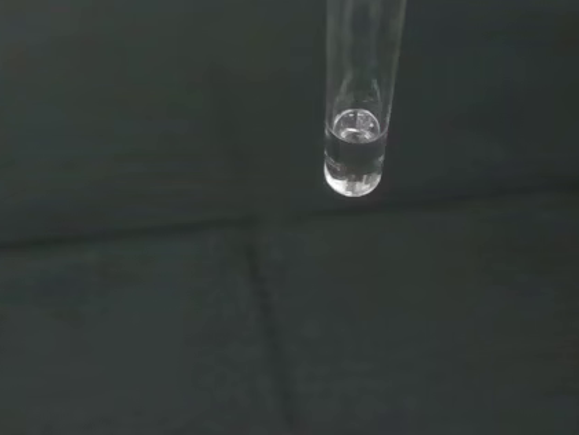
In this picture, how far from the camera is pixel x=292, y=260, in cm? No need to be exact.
52cm
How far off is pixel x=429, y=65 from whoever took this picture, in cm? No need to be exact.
69cm
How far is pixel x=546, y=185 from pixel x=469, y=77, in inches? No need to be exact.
5in
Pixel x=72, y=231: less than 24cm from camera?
no
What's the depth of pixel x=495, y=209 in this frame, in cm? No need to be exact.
56cm
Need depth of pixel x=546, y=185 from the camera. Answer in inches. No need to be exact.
23in
